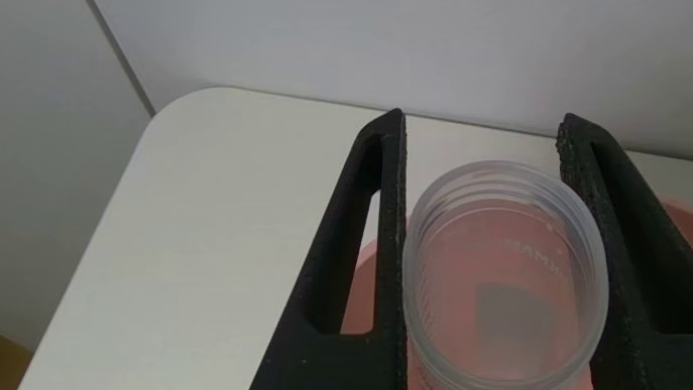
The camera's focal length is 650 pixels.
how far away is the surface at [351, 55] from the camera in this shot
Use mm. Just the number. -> 247
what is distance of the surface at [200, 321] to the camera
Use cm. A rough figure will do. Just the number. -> 24
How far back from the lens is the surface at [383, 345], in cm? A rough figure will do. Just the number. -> 8
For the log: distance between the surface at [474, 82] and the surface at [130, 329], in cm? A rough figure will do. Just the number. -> 15
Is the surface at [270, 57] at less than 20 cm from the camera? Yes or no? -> No.
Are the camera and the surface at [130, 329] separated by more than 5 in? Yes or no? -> Yes.
